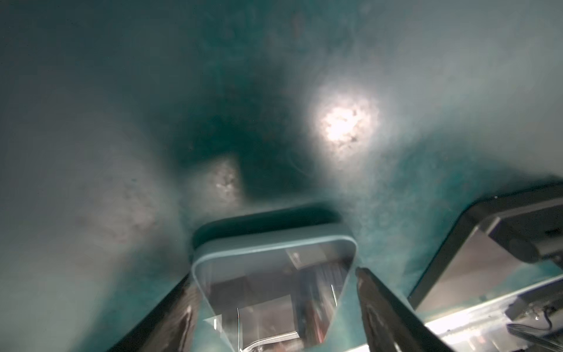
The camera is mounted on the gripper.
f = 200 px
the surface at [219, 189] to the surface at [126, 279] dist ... 6.5 centimetres.
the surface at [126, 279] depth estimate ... 8.9 centimetres.
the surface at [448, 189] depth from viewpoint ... 9.3 centimetres.
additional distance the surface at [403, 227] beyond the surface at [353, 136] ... 3.7 centimetres.
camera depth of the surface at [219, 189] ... 7.0 centimetres.
